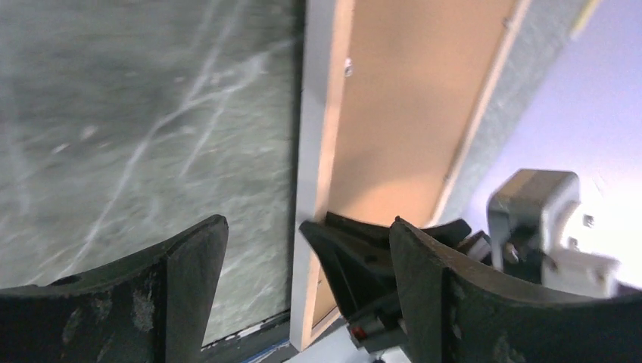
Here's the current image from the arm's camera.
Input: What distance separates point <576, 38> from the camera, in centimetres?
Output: 69.4 centimetres from the camera.
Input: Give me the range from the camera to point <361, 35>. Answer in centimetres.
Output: The depth is 22.7 centimetres.
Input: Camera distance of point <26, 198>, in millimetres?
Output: It's 147 millimetres away.
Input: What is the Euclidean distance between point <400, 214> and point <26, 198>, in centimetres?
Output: approx 39.0 centimetres
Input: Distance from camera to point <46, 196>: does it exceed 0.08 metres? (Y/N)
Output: Y
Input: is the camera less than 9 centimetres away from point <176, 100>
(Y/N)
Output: N
